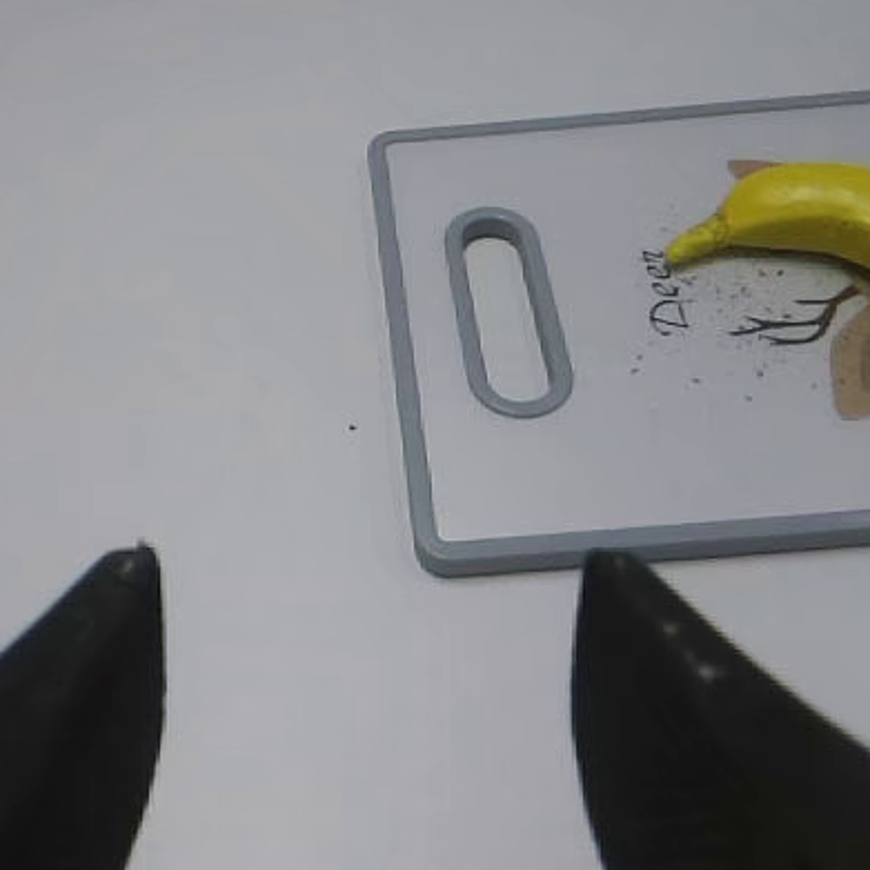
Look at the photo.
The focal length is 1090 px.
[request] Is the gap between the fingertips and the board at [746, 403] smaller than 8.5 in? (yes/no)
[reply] No
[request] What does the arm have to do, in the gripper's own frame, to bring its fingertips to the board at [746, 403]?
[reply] Right 5.6 in; down 3.6 in; forward 10.7 in
